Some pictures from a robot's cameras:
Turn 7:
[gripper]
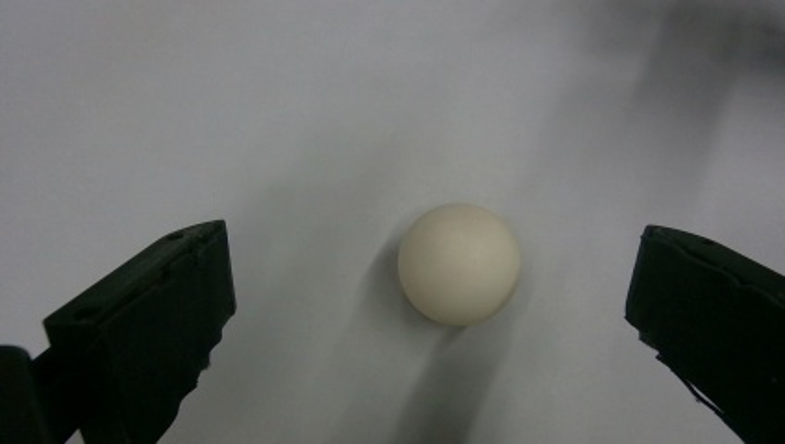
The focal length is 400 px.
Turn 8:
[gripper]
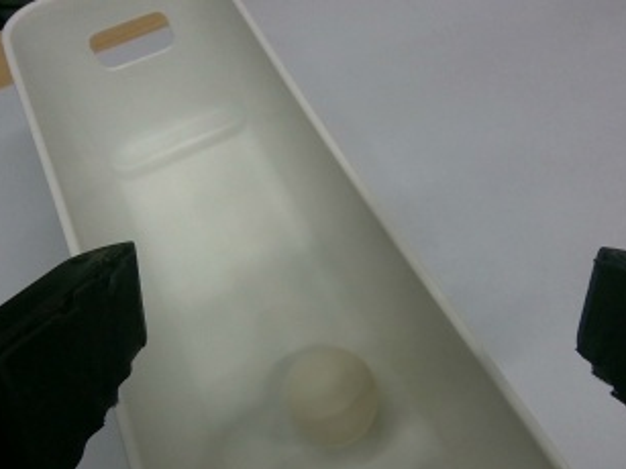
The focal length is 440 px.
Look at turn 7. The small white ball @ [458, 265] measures 1.5 inches across.
